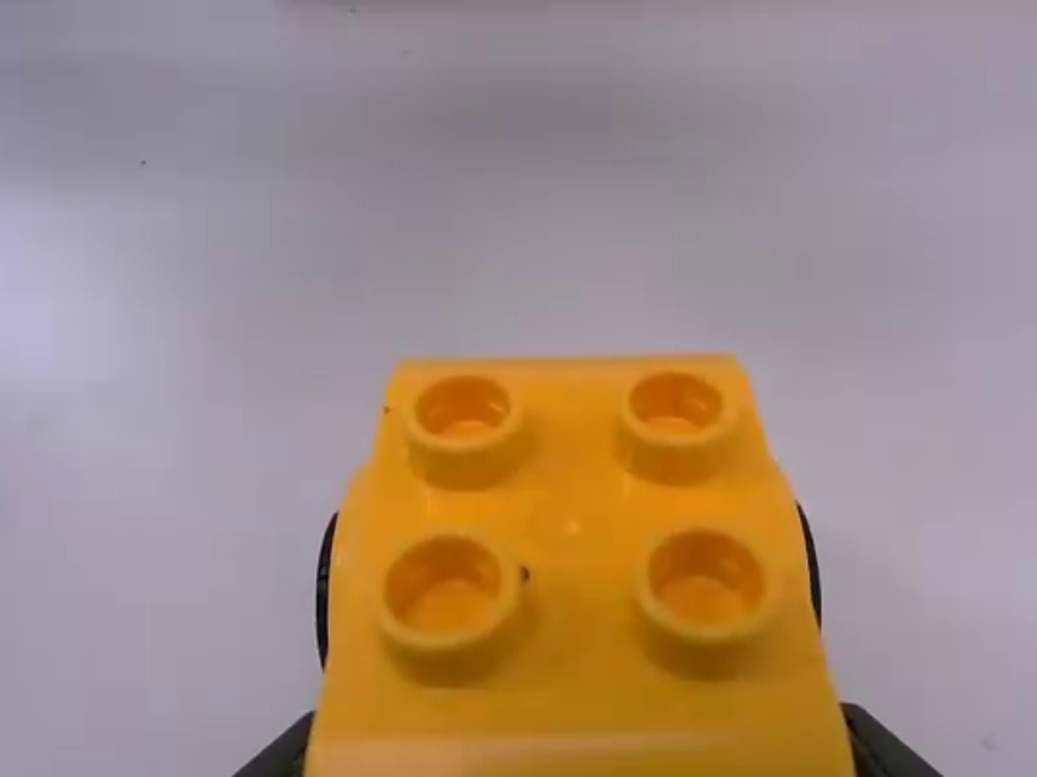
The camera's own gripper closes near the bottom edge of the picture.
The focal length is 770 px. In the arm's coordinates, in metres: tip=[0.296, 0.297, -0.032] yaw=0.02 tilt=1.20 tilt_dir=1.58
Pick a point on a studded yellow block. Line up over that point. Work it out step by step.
Studded yellow block: at (577, 729)
Going straight down, the gripper lands at: (588, 754)
Gap right in the image ≈ -0.001 m
Gap up in the image ≈ -0.013 m, after correcting for the viewing angle (in raw pixels, the point is above the landing spot)
Image right, in the arm's axes = (cos(yaw), sin(yaw)) = (cos(0.02), sin(0.02)) = (1.000, 0.020)
Image up, in the arm's axes = (-sin(yaw), cos(yaw)) = (-0.020, 1.000)
Move = gap right × image right + gap up × image up = -0.001 × (1.000, 0.020) + (-0.013) × (-0.020, 1.000) = (-0.001, -0.013) m
New position = tip + move = (0.296, 0.297) + (-0.001, -0.013) = (0.295, 0.284) m
Distance to move = √((-0.001)² + (-0.013)²) = 0.013 m
Lined up before the move (within 0.02 m)? 0.013 < 0.02, so yes
